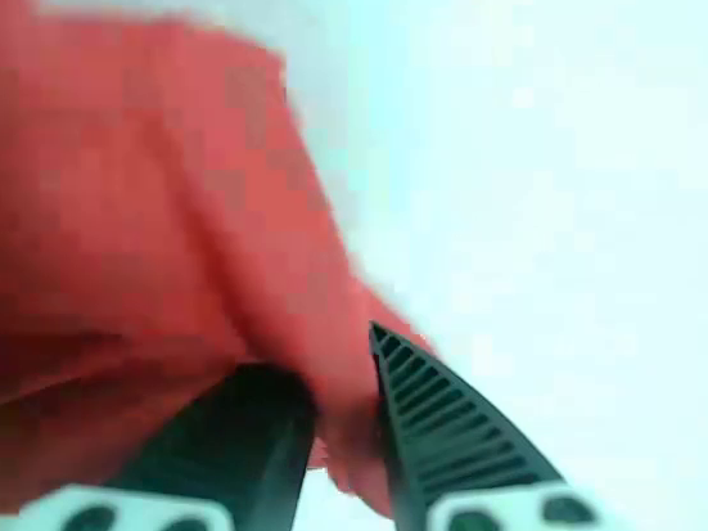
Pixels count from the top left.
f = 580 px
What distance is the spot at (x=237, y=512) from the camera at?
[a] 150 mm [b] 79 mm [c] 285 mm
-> b
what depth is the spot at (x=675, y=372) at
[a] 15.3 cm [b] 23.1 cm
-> a
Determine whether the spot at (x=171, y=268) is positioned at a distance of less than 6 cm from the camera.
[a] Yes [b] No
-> b
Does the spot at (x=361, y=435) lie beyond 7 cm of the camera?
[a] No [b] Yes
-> b
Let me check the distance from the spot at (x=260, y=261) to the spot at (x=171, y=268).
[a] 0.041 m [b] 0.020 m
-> b
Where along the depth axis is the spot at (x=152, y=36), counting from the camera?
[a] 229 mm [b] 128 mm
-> b
